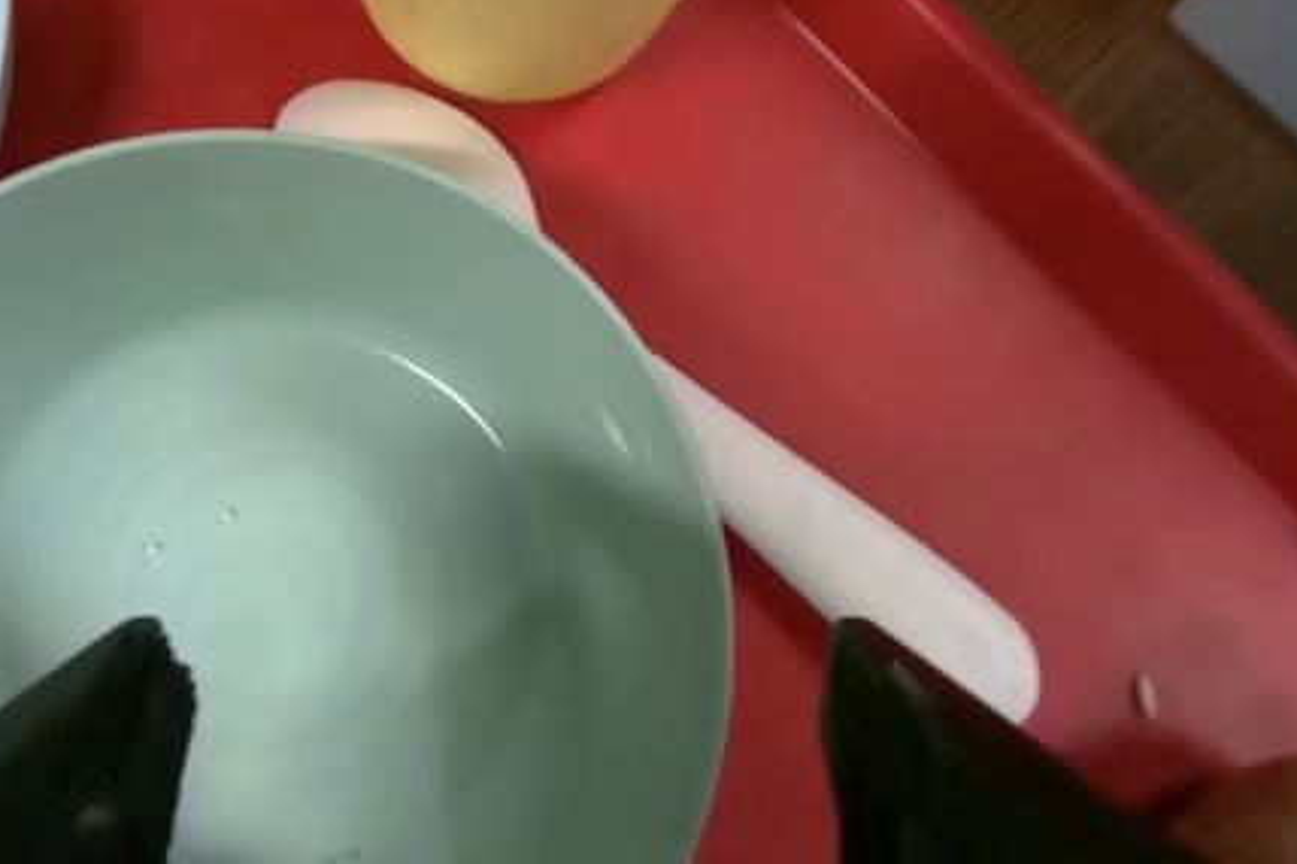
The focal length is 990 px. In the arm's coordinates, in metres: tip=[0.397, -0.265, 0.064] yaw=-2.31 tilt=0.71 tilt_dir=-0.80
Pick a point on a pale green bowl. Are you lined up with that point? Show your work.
Pale green bowl: at (234, 471)
Spot straight below the gripper: (478, 637)
Offset right in the image ≈ -0.039 m
Offset up in the image ≈ 0.025 m
Image right, in the arm's axes = (cos(yaw), sin(yaw)) = (cos(-2.31), sin(-2.31)) = (-0.674, -0.739)
Image up, in the arm's axes = (-sin(yaw), cos(yaw)) = (0.739, -0.674)
Move = offset right * image right + offset up * image up = -0.039 * (-0.674, -0.739) + 0.025 * (0.739, -0.674) = (0.045, 0.012) m
Goal = tip + move = (0.397, -0.265) + (0.045, 0.012) = (0.442, -0.253) m
Length of the move = sqrt(0.045^2 + 0.012^2) = 0.047 m
Lined up (within 0.02 m)? 0.047 >= 0.02, so no
